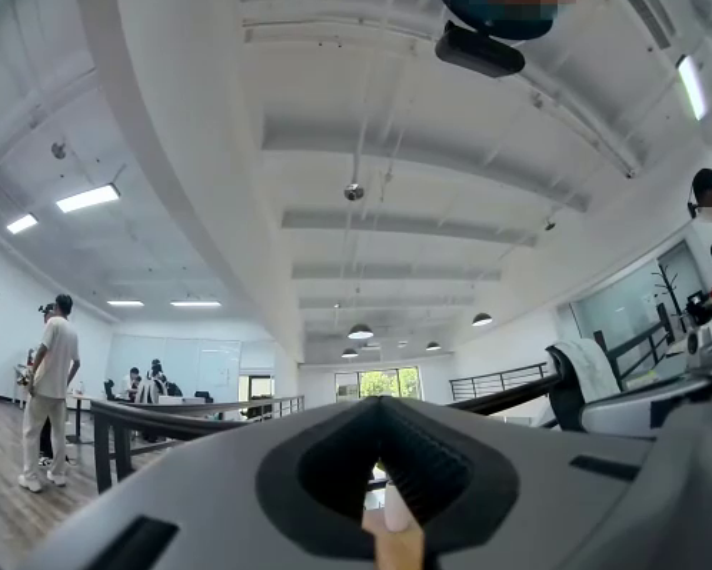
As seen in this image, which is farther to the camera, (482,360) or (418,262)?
(482,360)

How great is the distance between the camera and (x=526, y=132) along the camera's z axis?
192.7 centimetres

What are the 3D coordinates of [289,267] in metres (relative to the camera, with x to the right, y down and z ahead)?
(-1.425, -0.368, 4.548)

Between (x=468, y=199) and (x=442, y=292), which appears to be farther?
(x=442, y=292)

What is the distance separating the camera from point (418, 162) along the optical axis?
7.641 ft

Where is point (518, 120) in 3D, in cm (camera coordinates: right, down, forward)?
(191.3, -201.8, 181.8)

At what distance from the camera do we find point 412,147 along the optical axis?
2.358 metres

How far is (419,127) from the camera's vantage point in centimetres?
210.7

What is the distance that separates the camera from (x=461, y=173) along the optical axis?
7.996 ft

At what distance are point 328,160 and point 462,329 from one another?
20.568 ft

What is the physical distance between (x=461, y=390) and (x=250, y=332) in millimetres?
6608

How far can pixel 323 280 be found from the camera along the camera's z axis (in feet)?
16.459

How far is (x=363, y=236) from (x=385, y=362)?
449.2cm

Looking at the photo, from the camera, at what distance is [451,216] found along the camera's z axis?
139.76 inches

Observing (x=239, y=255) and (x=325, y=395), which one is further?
(x=325, y=395)

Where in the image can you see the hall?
(52, 380)

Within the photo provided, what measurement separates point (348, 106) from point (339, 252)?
109.20 inches

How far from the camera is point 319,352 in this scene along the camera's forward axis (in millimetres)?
6803
